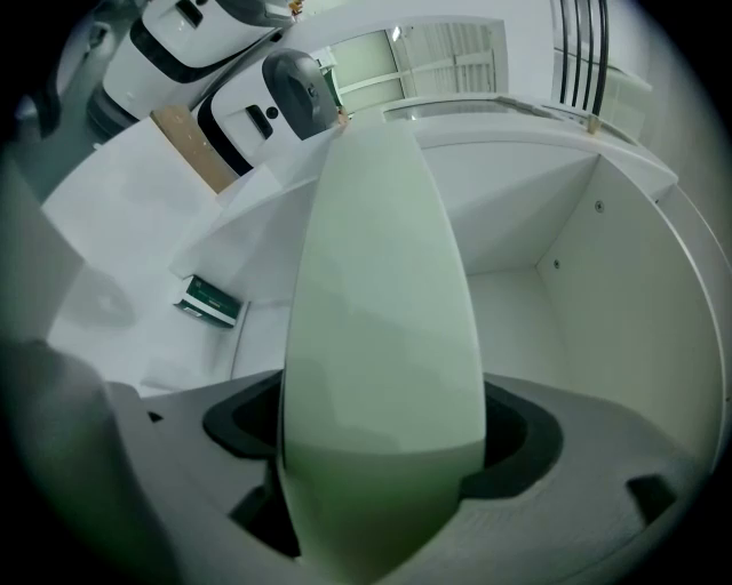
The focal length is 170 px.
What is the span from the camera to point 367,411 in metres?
0.067

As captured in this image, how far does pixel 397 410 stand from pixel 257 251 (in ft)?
0.972

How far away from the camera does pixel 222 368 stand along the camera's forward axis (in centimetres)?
37.5

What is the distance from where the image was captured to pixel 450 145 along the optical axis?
0.394 feet

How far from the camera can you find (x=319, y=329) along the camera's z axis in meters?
0.086

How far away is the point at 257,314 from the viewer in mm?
441

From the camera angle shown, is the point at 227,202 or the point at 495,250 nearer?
the point at 495,250

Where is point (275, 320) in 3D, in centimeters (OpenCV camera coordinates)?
(-23.9, 8.5, 41.3)

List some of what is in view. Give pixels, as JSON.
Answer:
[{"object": "shelf", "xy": [549, 321]}]

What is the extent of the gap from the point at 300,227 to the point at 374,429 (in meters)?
0.227

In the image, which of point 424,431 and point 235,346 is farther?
point 235,346

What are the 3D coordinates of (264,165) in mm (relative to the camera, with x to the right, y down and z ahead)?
(-265, -318, 351)

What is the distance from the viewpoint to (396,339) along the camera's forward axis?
0.078 m

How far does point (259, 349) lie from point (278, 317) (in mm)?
99

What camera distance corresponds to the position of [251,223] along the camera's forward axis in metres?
0.204

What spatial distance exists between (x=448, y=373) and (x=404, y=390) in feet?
0.068

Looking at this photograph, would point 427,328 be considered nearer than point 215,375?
Yes

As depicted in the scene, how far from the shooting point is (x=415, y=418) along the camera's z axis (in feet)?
0.201
